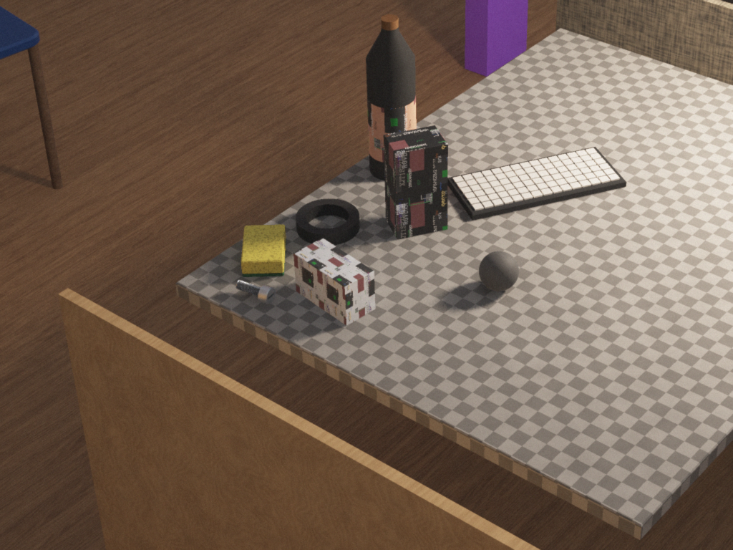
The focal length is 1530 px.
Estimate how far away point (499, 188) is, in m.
2.771
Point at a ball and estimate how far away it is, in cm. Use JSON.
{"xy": [498, 271], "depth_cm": 251.0}
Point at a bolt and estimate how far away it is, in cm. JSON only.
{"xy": [261, 293], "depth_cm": 252.7}
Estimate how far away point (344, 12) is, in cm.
492.6
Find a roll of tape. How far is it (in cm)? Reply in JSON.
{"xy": [328, 210], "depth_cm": 274.2}
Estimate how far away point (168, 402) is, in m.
2.337
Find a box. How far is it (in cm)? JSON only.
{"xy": [416, 182], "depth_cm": 262.3}
